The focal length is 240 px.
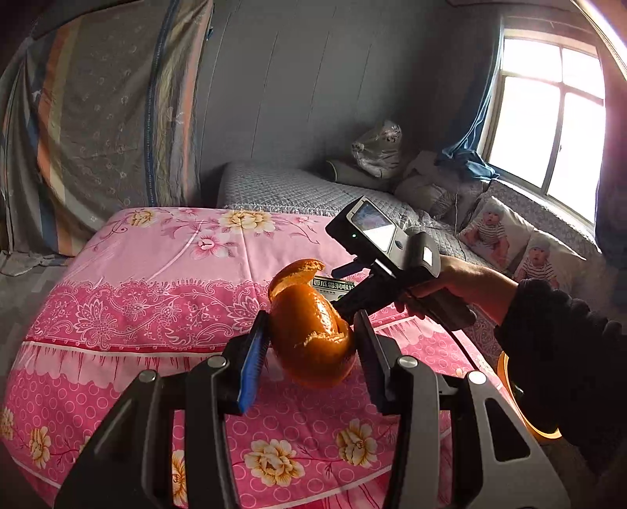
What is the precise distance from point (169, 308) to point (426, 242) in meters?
0.336

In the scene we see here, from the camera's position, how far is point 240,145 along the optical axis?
164.4cm

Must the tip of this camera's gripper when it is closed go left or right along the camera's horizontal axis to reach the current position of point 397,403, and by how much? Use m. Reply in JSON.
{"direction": "right", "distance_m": 0.026}

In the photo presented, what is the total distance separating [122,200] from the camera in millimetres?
1038

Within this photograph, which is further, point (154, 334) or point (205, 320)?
point (205, 320)

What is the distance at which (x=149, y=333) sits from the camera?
0.233 meters

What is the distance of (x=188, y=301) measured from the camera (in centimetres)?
29.7

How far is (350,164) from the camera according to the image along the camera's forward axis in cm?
184.1

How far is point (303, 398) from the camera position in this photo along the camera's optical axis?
0.217 metres

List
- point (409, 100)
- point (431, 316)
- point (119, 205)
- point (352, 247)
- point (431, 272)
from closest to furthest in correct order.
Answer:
point (431, 272)
point (352, 247)
point (431, 316)
point (119, 205)
point (409, 100)

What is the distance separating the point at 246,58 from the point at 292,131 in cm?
72.7

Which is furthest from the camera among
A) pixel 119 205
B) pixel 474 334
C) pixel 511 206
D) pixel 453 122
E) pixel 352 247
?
pixel 453 122

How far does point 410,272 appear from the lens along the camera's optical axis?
226mm

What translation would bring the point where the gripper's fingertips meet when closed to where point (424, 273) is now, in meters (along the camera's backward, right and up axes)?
(-0.088, 0.109, 0.016)

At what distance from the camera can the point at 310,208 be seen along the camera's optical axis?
1068mm

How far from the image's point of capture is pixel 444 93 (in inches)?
69.80

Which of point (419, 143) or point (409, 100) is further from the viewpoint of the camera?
point (419, 143)

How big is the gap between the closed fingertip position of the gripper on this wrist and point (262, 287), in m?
0.241

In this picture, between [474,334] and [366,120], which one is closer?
[474,334]

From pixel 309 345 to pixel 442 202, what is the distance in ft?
5.707

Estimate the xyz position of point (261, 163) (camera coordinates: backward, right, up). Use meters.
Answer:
(-1.743, -0.403, 0.701)

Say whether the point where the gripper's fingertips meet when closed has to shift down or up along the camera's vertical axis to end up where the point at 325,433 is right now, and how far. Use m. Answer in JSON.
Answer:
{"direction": "down", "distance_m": 0.136}

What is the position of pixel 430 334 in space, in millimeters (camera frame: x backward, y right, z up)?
(-324, 179, -122)

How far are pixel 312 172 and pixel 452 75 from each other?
1810 millimetres

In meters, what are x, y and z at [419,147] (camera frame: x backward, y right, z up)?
(-2.083, 1.060, 1.080)

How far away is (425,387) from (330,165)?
186.3 cm

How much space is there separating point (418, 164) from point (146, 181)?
2056 mm
